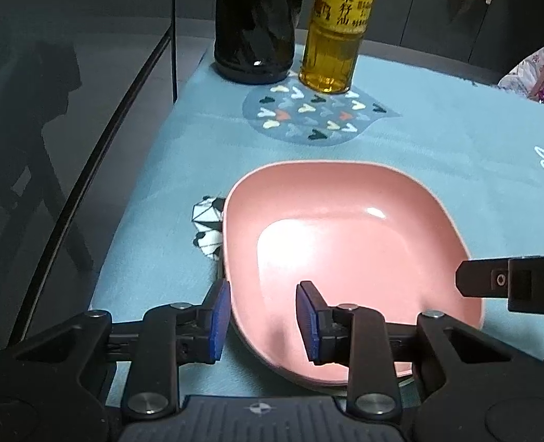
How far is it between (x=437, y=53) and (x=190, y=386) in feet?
5.54

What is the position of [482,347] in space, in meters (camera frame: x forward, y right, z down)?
(0.079, 0.049, 0.030)

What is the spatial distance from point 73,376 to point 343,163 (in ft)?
0.66

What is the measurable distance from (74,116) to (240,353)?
296 millimetres

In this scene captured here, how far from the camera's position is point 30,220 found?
0.956ft

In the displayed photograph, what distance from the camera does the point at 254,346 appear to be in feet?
0.54

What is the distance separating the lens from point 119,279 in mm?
216

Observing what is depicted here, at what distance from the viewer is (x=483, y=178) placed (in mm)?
315

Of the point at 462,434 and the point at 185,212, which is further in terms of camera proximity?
the point at 185,212

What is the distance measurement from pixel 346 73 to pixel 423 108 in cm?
9.2

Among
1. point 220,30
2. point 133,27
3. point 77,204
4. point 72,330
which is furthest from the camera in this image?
point 133,27

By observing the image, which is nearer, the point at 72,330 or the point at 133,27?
the point at 72,330

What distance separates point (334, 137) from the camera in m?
0.32

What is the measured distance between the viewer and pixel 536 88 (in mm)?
1074

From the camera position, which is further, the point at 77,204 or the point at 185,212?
the point at 77,204

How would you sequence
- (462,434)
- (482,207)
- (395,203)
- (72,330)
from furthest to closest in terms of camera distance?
(482,207) > (395,203) > (72,330) > (462,434)

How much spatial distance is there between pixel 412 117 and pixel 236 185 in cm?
23.3

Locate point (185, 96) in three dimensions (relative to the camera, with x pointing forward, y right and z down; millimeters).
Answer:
(339, -79, -113)

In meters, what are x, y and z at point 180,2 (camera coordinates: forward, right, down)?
(0.681, -0.182, -0.436)

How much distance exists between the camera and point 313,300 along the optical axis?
5.09 inches

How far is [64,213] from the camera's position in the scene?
13.81 inches

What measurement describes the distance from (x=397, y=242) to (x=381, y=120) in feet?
0.53

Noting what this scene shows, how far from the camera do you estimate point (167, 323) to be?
9.4 centimetres
